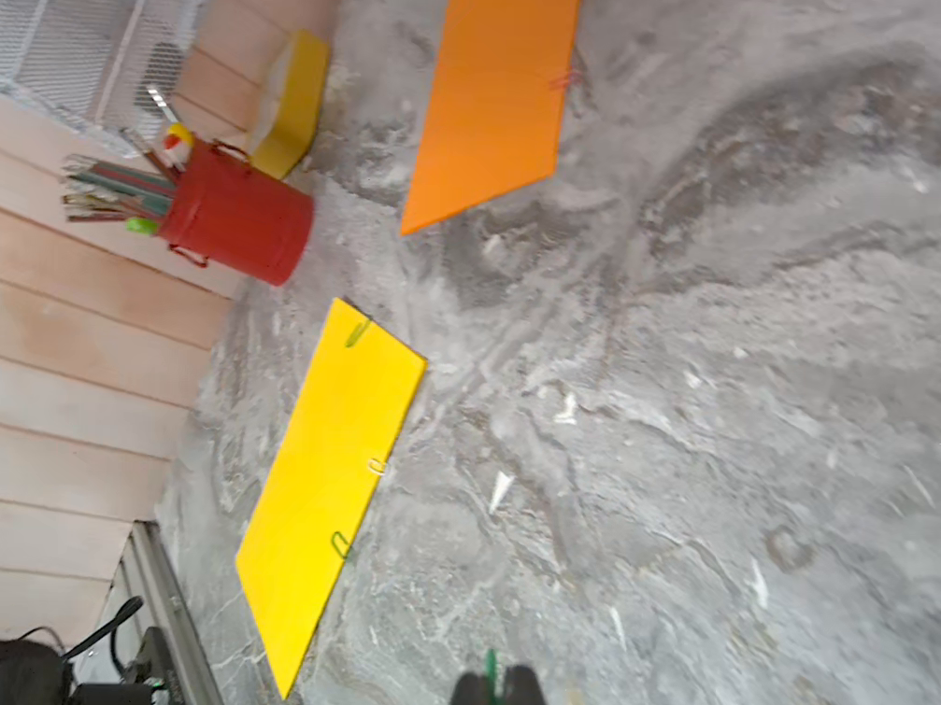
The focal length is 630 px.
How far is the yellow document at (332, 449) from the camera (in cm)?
41.0
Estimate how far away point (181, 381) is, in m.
0.757
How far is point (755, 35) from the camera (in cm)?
25.7
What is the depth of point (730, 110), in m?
0.255
